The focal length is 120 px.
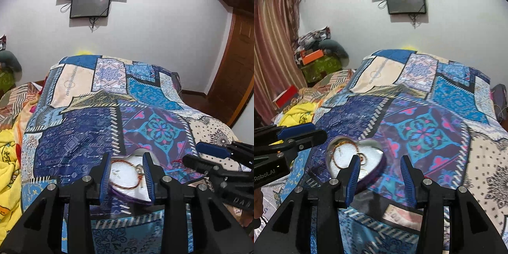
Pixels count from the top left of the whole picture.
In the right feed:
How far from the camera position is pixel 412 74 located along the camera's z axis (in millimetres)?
538

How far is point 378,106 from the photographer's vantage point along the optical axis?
284 mm

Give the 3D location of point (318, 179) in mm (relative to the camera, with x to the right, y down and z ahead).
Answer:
(-114, 95, 185)

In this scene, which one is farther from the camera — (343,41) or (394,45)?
(343,41)

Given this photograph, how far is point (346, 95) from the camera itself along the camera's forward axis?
0.403m

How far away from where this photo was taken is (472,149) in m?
0.188

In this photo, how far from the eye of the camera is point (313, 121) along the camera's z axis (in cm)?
38.9

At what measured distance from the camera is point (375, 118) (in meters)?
0.271

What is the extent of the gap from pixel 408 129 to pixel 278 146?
0.708ft

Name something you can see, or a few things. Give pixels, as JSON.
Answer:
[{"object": "striped curtain", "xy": [261, 51]}]

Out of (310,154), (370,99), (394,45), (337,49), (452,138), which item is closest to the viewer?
(452,138)

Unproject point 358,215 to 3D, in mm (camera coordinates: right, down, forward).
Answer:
(-33, 133, 142)

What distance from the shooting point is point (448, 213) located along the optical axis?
13.4 cm

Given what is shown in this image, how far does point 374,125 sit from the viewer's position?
10.33 inches

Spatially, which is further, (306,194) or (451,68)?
(451,68)

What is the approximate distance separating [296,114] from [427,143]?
20.84 inches

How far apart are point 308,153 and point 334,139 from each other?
0.371 feet

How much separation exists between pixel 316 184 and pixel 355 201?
79 millimetres
